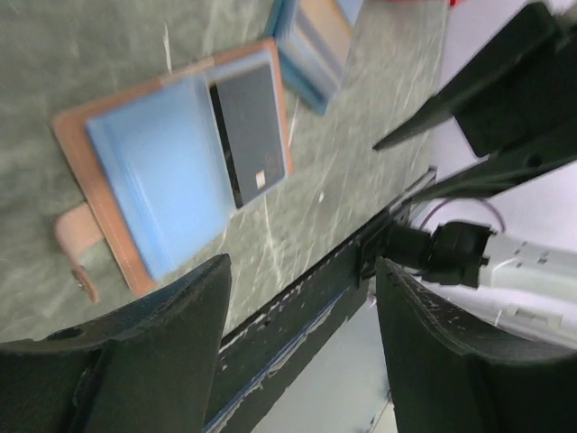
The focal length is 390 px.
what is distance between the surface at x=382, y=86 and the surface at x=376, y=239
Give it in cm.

20.5

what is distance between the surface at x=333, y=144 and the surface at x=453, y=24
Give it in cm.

48.2

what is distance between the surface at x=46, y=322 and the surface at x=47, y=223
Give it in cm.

4.8

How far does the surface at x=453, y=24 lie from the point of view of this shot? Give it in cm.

68.6

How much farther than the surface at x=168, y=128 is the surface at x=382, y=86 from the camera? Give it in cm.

25.2

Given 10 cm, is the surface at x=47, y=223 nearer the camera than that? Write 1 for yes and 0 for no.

0

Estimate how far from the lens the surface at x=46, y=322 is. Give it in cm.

19.0

